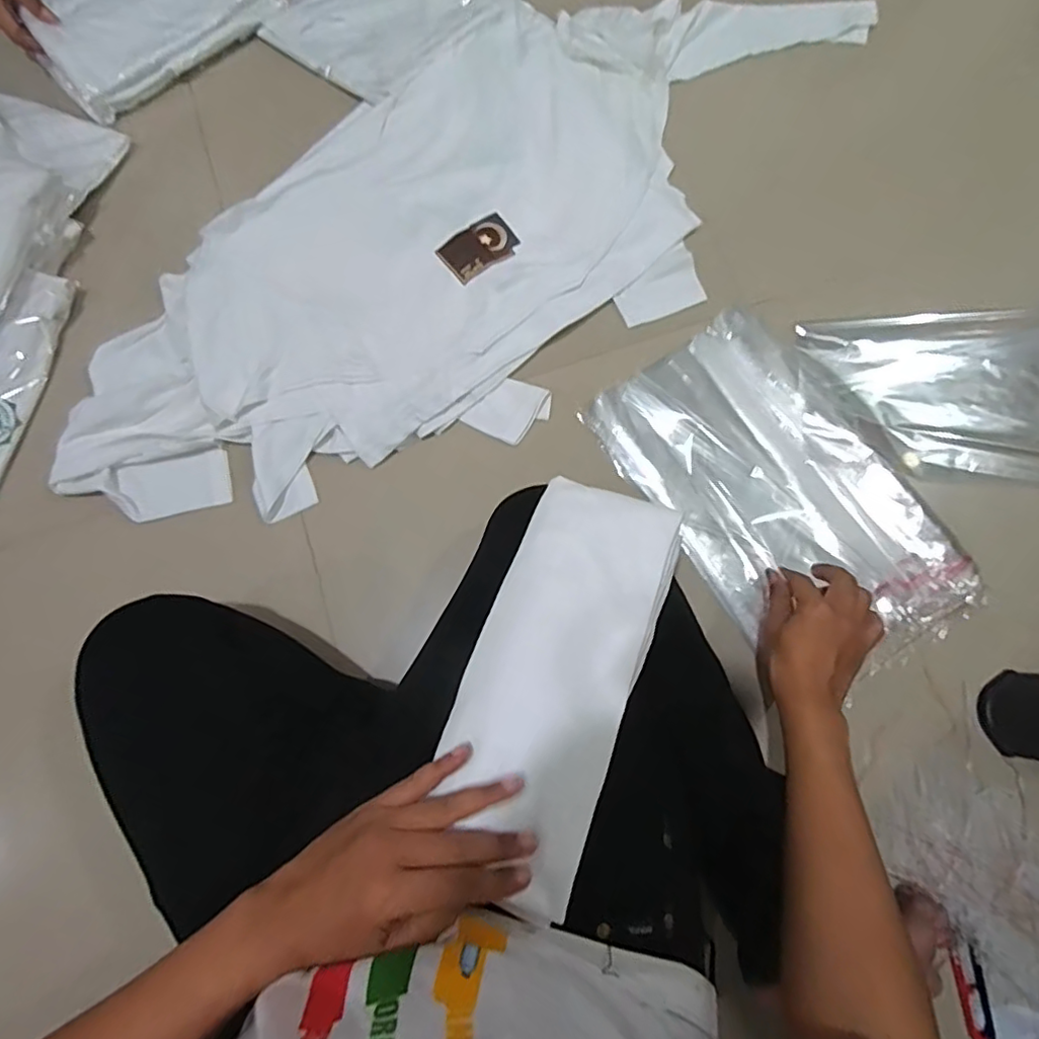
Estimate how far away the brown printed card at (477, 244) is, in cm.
73.7
